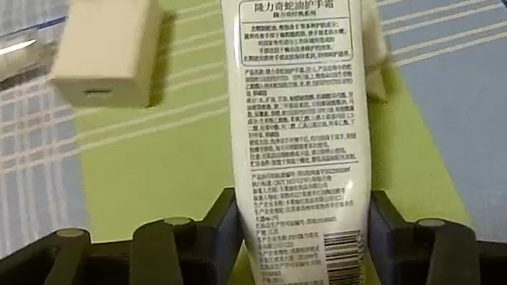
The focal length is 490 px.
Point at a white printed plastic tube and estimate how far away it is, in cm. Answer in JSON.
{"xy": [291, 20], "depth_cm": 14.3}
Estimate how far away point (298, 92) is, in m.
0.140
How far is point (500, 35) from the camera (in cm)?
24.0
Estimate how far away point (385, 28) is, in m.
0.238
